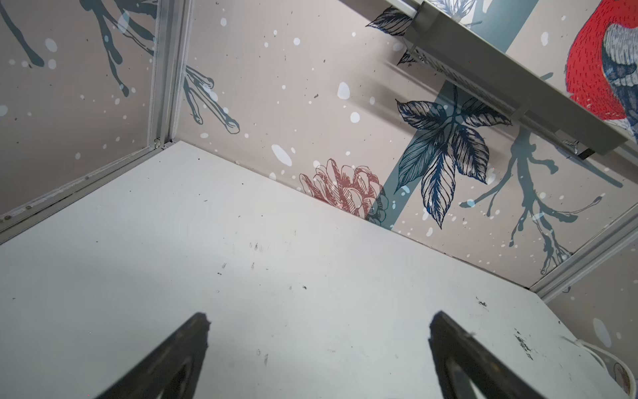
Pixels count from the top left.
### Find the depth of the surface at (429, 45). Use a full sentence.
In this image, the depth of the surface at (429, 45) is roughly 331mm.

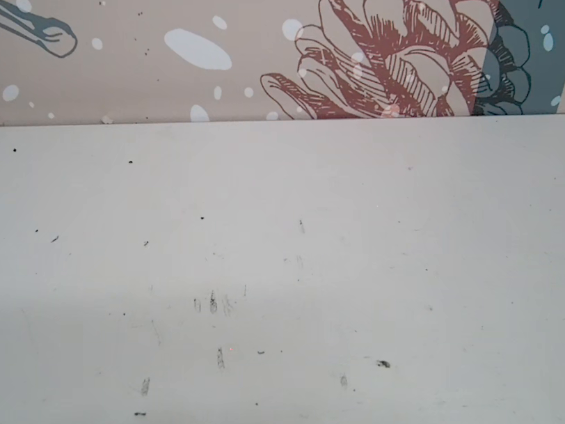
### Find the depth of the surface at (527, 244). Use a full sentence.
In this image, the depth of the surface at (527, 244) is roughly 327mm.

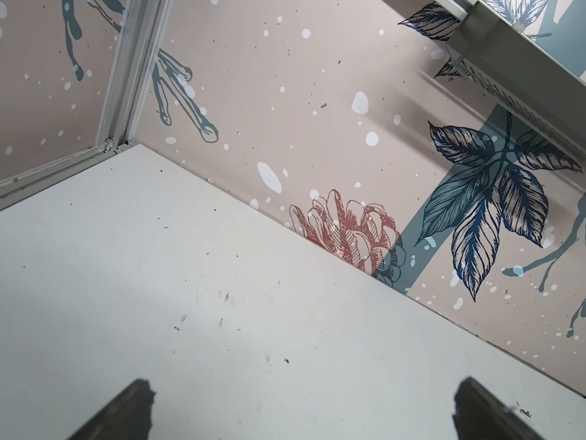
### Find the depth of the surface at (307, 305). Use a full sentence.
In this image, the depth of the surface at (307, 305) is roughly 435mm.

